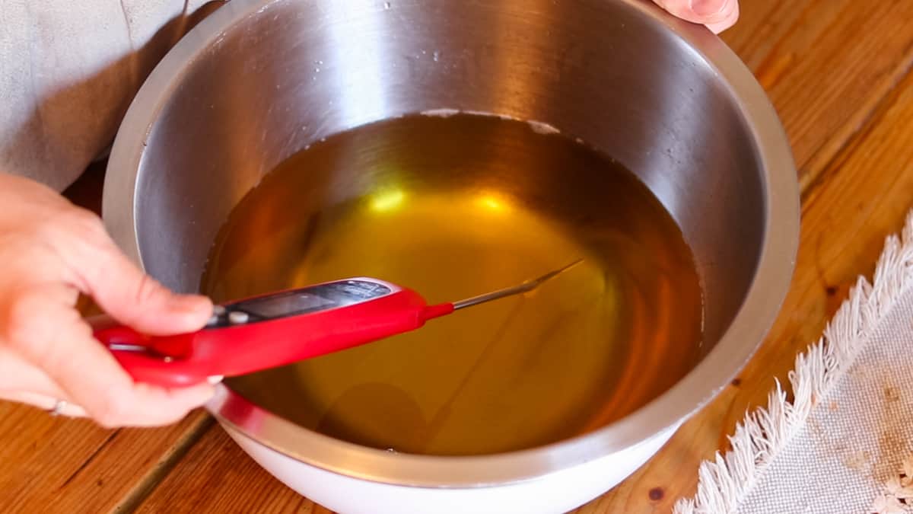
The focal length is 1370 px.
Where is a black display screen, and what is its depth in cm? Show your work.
Position in the image: (313, 298)
Opposite edges: (233, 309), (388, 287)
Size in pixels = sqrt((388 - 233)^2 + (309 - 287)^2) = 157 px
Real size ≈ 6.5 cm
Depth = focal length * real size / size in pixels = 1370 * 6.5 / 157 = 56.7 cm
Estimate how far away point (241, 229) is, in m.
0.76
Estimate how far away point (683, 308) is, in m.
0.73
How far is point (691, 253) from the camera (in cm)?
76.2
